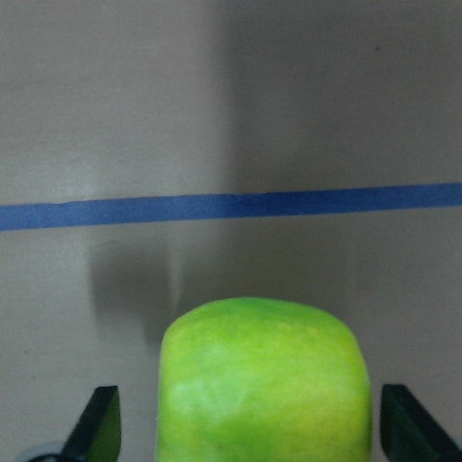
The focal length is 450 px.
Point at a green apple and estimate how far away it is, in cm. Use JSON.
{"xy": [266, 382], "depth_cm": 12.7}
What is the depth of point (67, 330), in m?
0.188
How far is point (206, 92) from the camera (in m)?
0.173
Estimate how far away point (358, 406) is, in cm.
13.2
